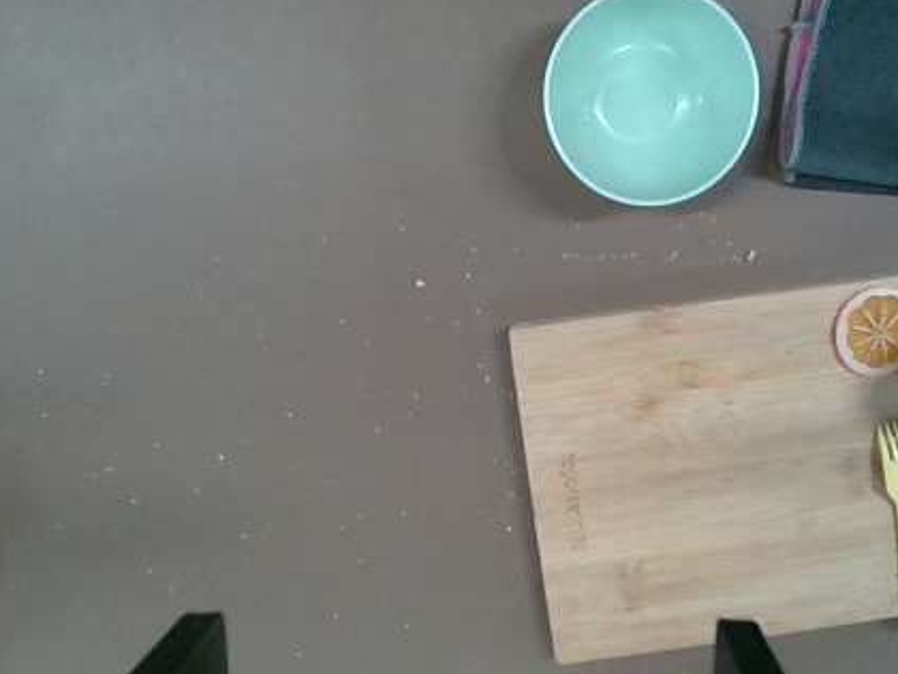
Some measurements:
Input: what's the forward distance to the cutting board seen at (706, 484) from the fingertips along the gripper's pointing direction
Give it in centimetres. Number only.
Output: 37.0
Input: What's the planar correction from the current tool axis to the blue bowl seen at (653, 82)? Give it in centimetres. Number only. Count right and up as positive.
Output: (8.5, 17.2)
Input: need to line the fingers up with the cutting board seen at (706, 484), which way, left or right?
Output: right
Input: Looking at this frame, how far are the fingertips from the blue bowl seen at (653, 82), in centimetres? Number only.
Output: 39.9
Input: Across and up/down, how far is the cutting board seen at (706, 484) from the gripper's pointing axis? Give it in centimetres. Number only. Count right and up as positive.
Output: (12.8, -8.0)
